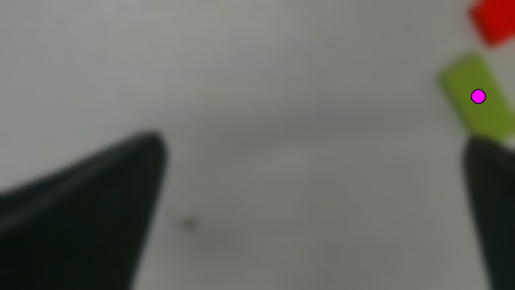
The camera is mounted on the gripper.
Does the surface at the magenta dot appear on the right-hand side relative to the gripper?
yes
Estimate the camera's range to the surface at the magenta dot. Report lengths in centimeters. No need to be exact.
approx. 28 centimetres
